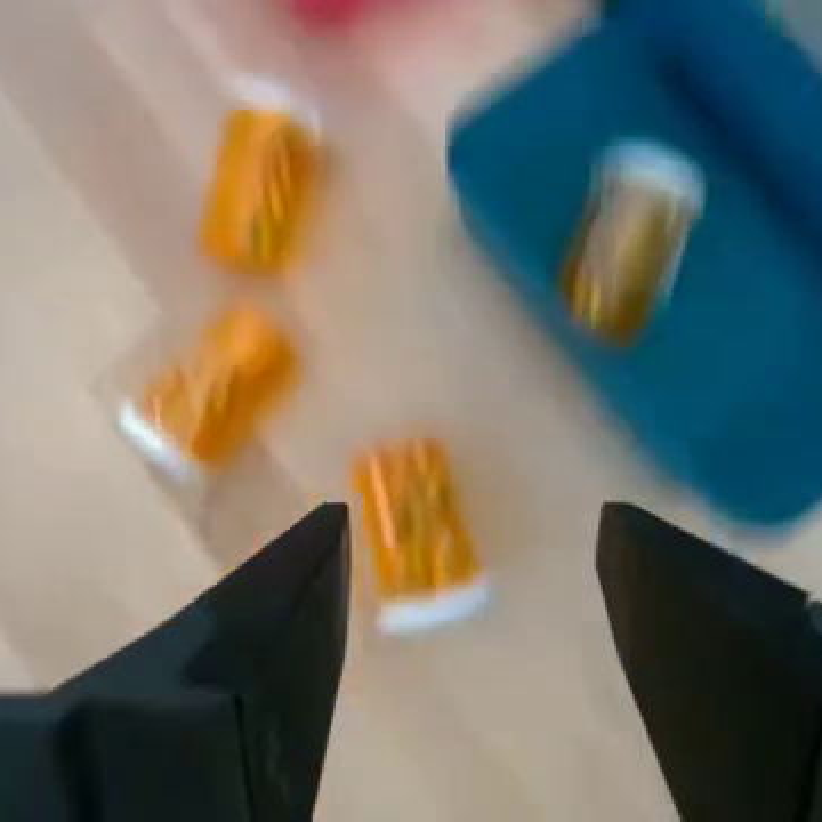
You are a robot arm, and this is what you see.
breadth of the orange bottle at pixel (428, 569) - 4 cm
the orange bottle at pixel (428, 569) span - 8 cm
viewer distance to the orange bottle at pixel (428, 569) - 29 cm
